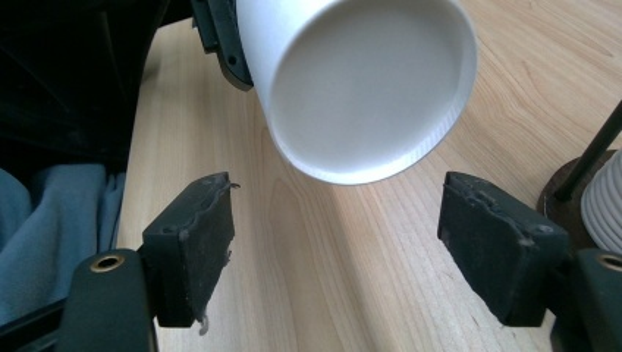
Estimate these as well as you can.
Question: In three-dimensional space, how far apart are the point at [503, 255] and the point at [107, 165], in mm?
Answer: ~351 millimetres

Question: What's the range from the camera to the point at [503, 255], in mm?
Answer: ~69 millimetres

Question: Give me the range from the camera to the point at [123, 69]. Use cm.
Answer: ~36.4 centimetres

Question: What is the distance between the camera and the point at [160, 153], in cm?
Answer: ~28.3 centimetres

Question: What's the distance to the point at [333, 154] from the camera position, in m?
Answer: ~0.089 metres

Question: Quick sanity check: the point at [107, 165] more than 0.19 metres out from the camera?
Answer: Yes

